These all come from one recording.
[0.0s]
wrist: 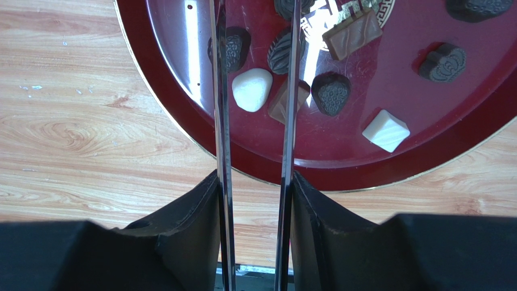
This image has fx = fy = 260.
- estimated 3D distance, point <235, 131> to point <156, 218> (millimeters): 160
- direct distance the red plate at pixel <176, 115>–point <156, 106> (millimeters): 35
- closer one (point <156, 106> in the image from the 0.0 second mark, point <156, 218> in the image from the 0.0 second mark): point <156, 218> in the image from the 0.0 second mark
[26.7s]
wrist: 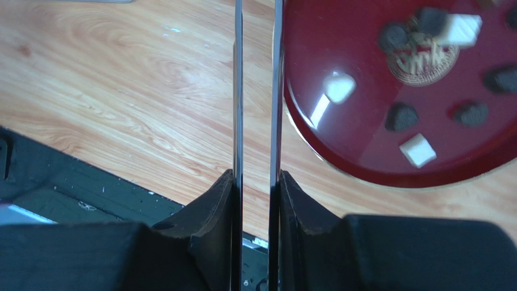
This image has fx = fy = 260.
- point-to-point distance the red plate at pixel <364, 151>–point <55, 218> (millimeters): 452
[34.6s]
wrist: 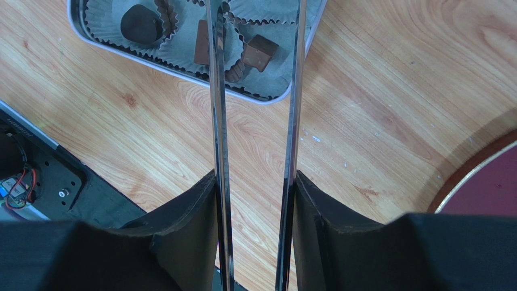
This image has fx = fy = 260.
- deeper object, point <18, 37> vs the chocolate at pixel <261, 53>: point <18, 37>
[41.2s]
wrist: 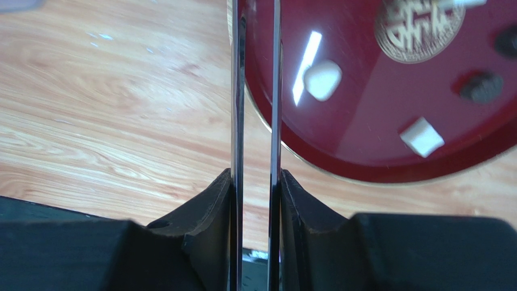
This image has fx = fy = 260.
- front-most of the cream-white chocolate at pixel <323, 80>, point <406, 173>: cream-white chocolate at pixel <323, 80>
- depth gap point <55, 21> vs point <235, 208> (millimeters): 97
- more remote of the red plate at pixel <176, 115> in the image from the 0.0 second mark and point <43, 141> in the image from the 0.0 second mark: point <43, 141> in the image from the 0.0 second mark
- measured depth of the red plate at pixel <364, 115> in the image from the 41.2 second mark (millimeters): 251
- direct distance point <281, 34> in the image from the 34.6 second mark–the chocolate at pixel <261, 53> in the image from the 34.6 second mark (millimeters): 29
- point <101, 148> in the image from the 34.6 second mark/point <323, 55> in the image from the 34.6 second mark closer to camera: point <323, 55> in the image from the 34.6 second mark
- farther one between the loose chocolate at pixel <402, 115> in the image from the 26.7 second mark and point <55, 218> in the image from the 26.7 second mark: point <55, 218> in the image from the 26.7 second mark
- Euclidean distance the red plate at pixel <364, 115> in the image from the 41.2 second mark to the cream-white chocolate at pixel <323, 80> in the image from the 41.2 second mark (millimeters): 64
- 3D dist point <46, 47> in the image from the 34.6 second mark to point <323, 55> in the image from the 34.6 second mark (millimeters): 290
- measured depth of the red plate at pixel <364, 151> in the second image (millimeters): 310
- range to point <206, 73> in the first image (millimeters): 211
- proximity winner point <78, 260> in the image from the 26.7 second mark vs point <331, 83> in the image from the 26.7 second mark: point <78, 260> in the image from the 26.7 second mark
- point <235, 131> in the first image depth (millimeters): 234
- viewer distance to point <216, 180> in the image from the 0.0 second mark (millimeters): 121
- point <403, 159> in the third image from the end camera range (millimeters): 308
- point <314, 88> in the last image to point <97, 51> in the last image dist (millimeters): 196
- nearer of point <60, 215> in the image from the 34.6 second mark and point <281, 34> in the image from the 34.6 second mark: point <281, 34> in the image from the 34.6 second mark
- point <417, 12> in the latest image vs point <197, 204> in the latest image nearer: point <197, 204> in the latest image
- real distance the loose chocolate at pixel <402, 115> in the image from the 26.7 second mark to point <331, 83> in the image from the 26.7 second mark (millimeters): 90
